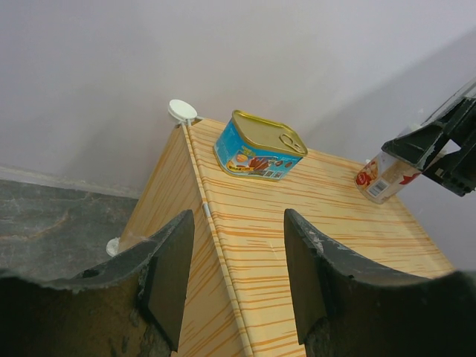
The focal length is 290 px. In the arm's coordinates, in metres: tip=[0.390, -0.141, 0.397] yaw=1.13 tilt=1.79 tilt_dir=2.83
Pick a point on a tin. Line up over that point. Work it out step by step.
Tin: at (256, 148)
Spot straight below the gripper: (176, 293)
Error right in the picture ≈ 0.038 m
Error up in the picture ≈ 0.144 m
Picture right, in the arm's axes = (cos(yaw), sin(yaw)) = (cos(1.13), sin(1.13)) = (0.427, 0.904)
Picture up, in the arm's axes = (-sin(yaw), cos(yaw)) = (-0.904, 0.427)
Move = error right × picture right + error up × picture up = 0.038 × (0.427, 0.904) + 0.144 × (-0.904, 0.427) = (-0.114, 0.096) m
Target = tip + move = (0.390, -0.141) + (-0.114, 0.096) = (0.276, -0.045) m
Length of the move = √((-0.114)² + 0.096²) = 0.149 m
Lined up before the move (within 0.02 m)? 0.149 ≥ 0.02, so no
